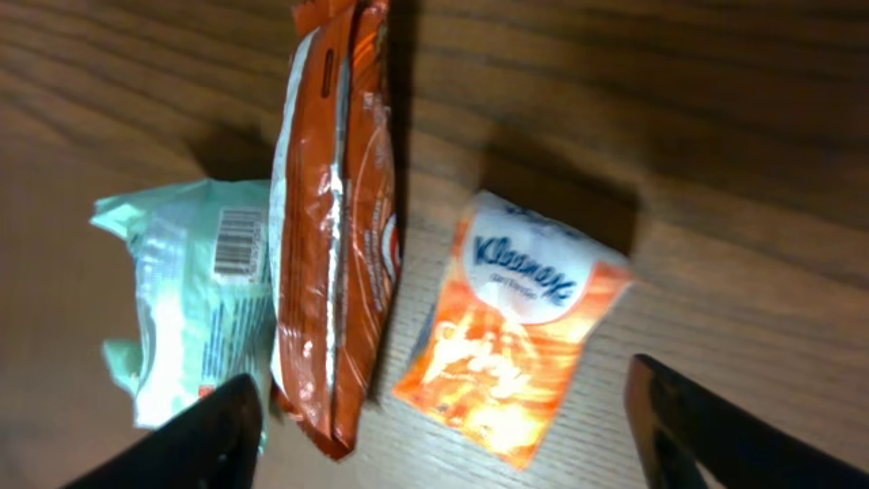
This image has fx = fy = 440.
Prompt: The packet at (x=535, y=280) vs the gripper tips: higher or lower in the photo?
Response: higher

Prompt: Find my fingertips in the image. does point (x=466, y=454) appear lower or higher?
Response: lower

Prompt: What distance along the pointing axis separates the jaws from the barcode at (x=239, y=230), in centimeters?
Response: 7

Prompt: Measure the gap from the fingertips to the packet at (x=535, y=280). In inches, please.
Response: 2

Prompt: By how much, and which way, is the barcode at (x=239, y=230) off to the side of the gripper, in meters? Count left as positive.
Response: 0.07

